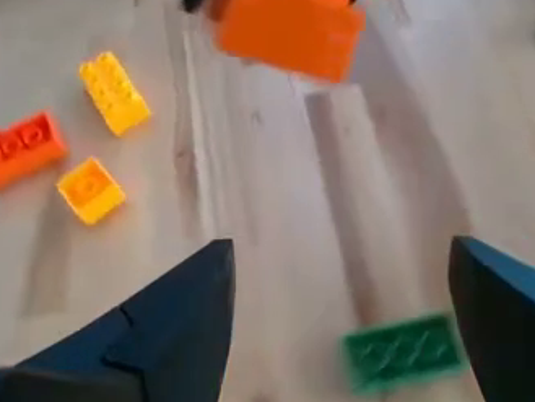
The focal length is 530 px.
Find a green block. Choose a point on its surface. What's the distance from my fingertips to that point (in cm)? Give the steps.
Where the fingertips would meet: pixel (349, 258), depth ≈ 10.9 cm
Green block: pixel (402, 353), depth ≈ 29.2 cm
Ahead = object depth - fingertip depth = 29.2 - 10.9 = 18.3 cm
Right of the fingertips ≈ 4.7 cm
Down from the fingertips ≈ 8.4 cm
Straight-line distance = sqrt(ahead^2 + right^2 + down^2) = sqrt(18.3^2 + 4.7^2 + 8.4^2) = 20.7 cm
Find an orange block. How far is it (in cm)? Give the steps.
Pixel: (12, 152)
Edge pixels: (4, 130), (26, 175)
Span in the image = sqrt((26 - 4)^2 + (175 - 130)^2) = 50 px
Physical span ≈ 3.8 cm
Depth = focal length * physical span / span in the image = 530 * 3.8 / 50 = 40.3 cm
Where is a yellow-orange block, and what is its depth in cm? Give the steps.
Pixel: (86, 186)
Edge pixels: (74, 169), (106, 212)
Span in the image = sqrt((106 - 74)^2 + (212 - 169)^2) = 54 px
Physical span ≈ 3.8 cm
Depth = focal length * physical span / span in the image = 530 * 3.8 / 54 = 37.3 cm
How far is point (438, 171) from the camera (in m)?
0.362
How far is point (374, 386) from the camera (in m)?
0.280
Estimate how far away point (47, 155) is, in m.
0.387
